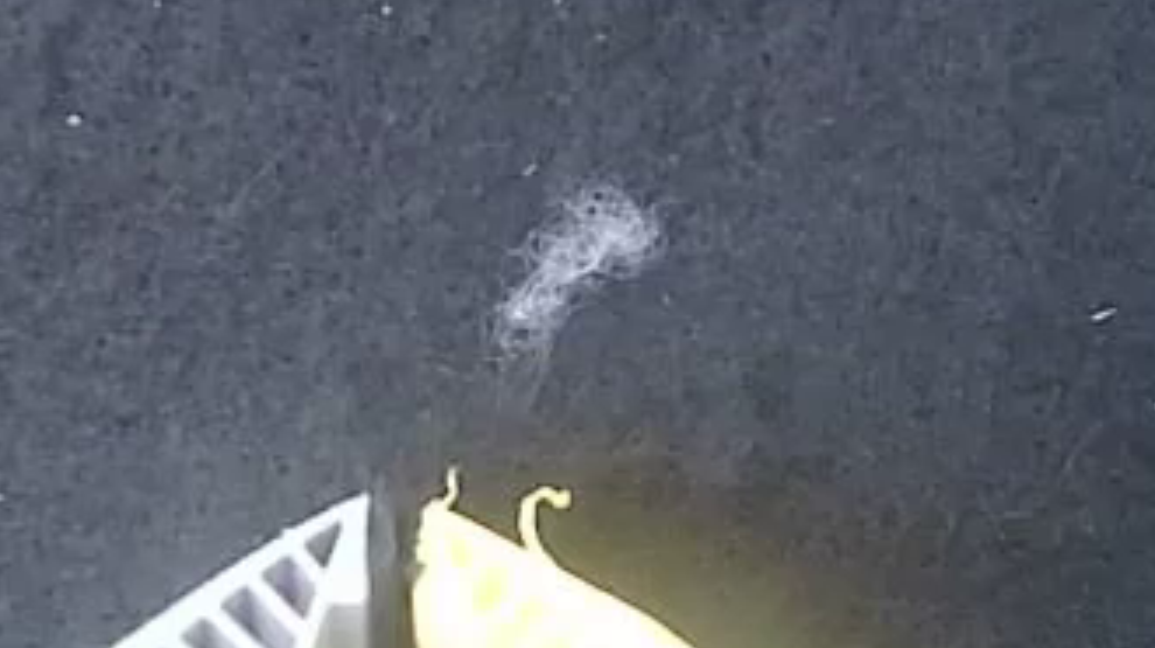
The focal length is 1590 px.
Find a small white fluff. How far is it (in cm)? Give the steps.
Pixel: (575, 264)
Endpoints: (495, 339), (636, 198)
Span in pixels = √((636 − 495)² + (339 − 198)²) = 199 px
Physical span ≈ 1.9 cm
Depth = focal length × physical span ÷ span in pixels = 1590 × 1.9 ÷ 199 = 15.2 cm
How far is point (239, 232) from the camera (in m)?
0.155
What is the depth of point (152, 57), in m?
0.156
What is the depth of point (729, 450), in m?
0.151
